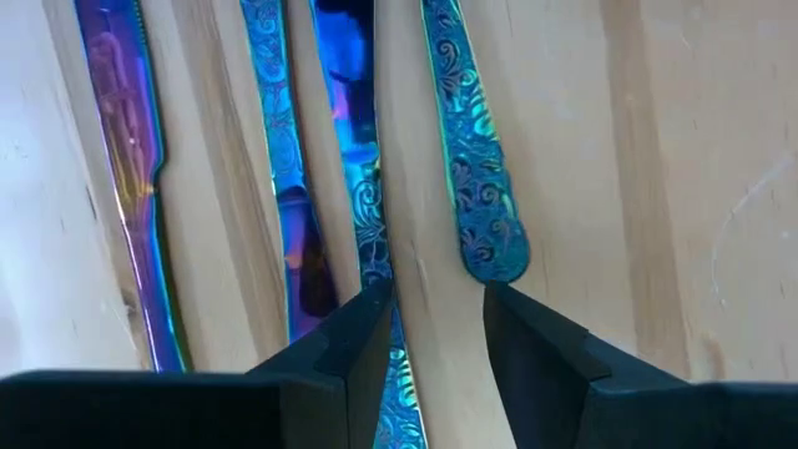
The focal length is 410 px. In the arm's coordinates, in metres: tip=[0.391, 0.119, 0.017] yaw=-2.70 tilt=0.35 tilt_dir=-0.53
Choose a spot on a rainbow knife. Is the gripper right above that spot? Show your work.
Rainbow knife: pixel (494, 243)
Spot straight below the gripper: (443, 291)
Gap right in the picture ≈ 0.014 m
Gap up in the picture ≈ 0.015 m
Picture right, in the arm's axes = (cos(yaw), sin(yaw)) = (cos(-2.70), sin(-2.70)) = (-0.904, -0.427)
Picture up, in the arm's axes = (-sin(yaw), cos(yaw)) = (0.427, -0.904)
Move = gap right * picture right + gap up * picture up = 0.014 * (-0.904, -0.427) + 0.015 * (0.427, -0.904) = (-0.006, -0.020) m
Target = tip + move = (0.391, 0.119) + (-0.006, -0.020) = (0.385, 0.099) m
Distance to move = sqrt((-0.006)^2 + (-0.020)^2) = 0.021 m
Lined up (within 0.02 m)? 0.021 >= 0.02, so no
